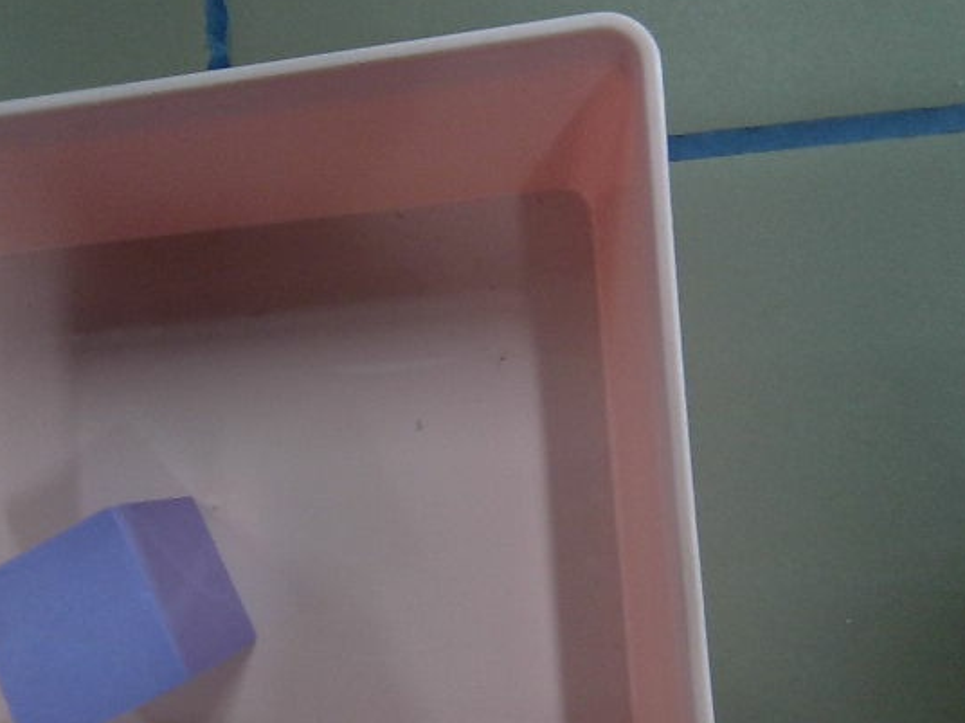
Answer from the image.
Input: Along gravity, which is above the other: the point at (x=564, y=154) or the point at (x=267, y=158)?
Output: The point at (x=267, y=158)
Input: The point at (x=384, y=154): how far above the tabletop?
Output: 2.0in
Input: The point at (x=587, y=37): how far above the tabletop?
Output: 4.1in
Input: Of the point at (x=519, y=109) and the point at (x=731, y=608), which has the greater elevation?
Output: The point at (x=519, y=109)
